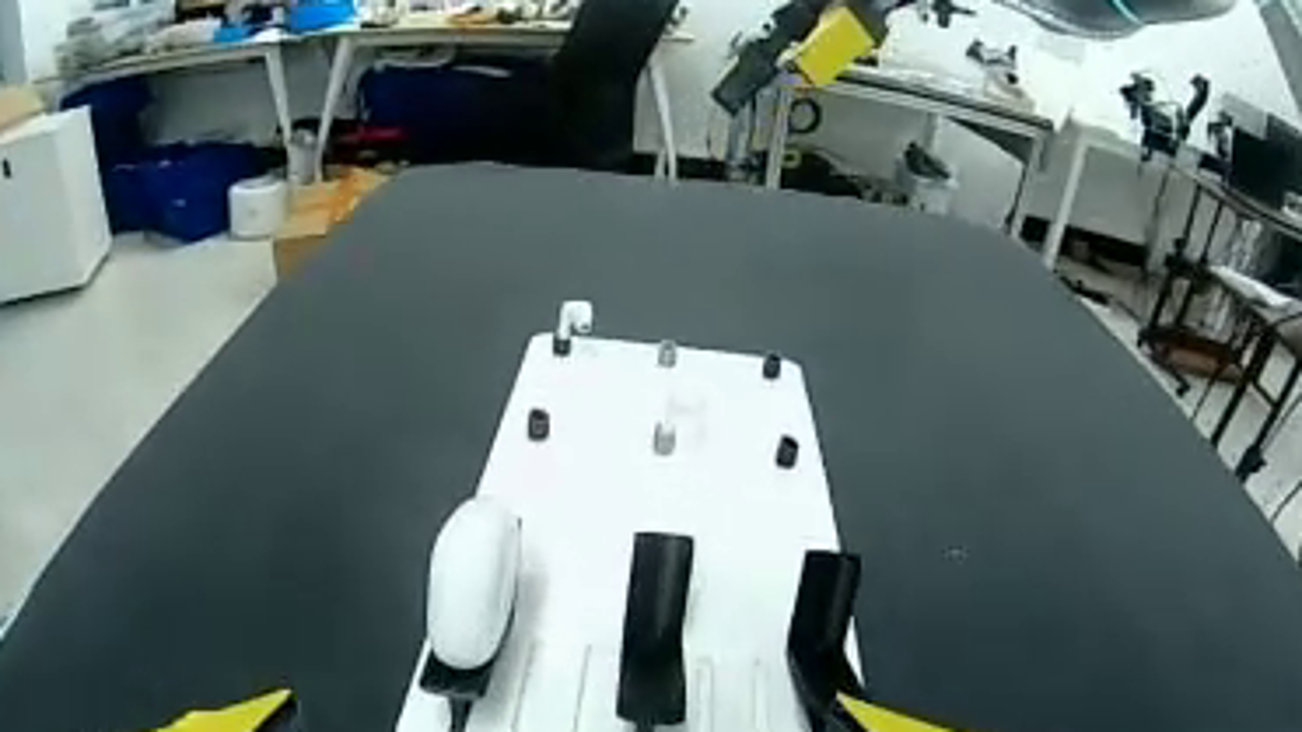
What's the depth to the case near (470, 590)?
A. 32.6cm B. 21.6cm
B
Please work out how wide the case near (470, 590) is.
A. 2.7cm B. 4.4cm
A
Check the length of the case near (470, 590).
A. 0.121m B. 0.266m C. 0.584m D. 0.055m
D
